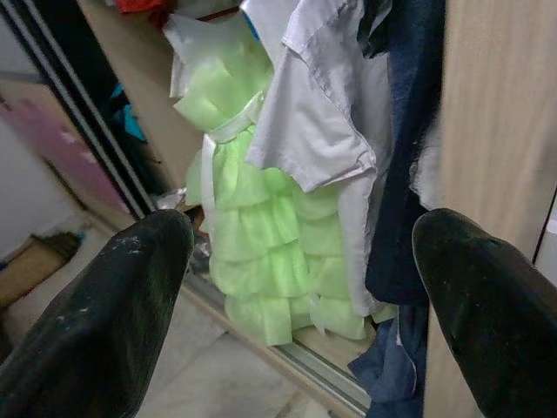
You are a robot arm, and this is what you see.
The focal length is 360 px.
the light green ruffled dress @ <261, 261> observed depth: 0.571 m.
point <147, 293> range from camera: 0.069 m.
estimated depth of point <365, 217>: 0.361 m.
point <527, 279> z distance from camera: 0.063 m.
